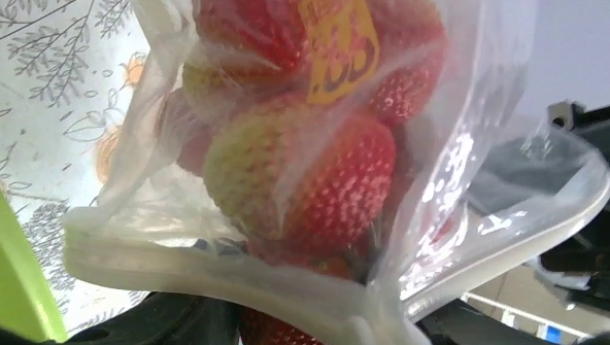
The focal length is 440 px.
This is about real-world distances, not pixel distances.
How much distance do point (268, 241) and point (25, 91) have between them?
0.19 metres

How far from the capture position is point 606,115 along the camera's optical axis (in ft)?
0.62

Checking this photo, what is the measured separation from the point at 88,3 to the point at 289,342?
21.2 centimetres

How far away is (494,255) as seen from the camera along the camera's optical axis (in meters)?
0.09

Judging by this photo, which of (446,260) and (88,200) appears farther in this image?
(88,200)

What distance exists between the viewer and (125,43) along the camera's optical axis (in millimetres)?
262

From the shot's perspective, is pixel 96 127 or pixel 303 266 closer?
pixel 303 266

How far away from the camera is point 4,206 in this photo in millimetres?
141

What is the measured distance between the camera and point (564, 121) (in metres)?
0.19

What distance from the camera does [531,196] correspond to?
11.3cm

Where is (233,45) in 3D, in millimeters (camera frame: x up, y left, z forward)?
(26, 15, 93)

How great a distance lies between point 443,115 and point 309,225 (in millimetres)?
39

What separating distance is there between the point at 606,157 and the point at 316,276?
0.12m

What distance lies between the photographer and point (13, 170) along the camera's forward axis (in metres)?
0.22

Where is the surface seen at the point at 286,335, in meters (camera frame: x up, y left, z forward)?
(-0.041, 0.004, 0.109)

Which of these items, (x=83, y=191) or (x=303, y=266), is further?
(x=83, y=191)

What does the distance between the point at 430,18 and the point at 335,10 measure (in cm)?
2.1

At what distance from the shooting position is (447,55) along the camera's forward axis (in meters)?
0.10

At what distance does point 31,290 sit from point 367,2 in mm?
149

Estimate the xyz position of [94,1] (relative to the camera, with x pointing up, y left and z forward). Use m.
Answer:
(0.090, 0.111, 0.239)

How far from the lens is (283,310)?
86 millimetres
